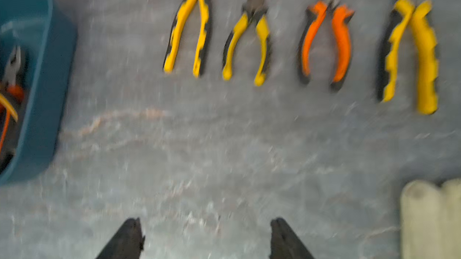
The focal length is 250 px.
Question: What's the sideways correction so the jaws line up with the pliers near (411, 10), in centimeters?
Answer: 24 right

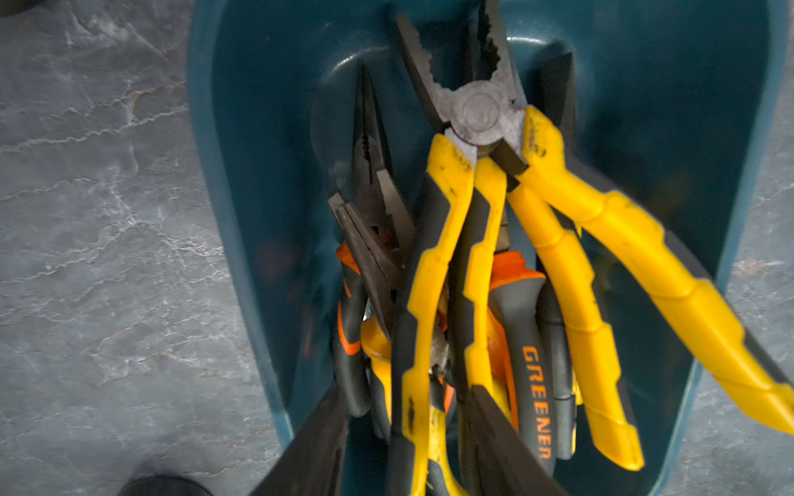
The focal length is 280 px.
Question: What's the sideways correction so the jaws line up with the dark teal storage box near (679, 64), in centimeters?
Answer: 10 right

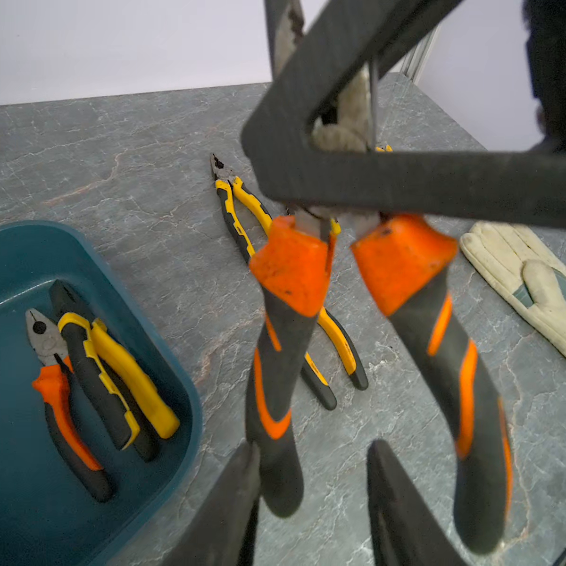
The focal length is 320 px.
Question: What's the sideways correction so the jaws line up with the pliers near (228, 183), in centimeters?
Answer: 10 left

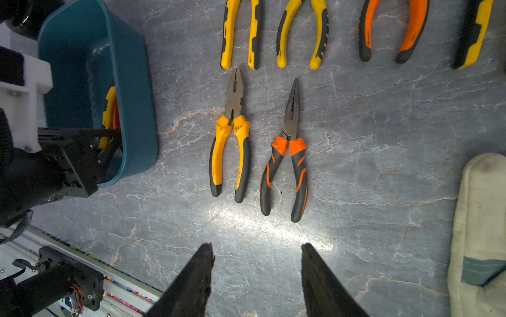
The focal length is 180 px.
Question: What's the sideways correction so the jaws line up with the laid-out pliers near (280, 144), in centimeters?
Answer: 3 right

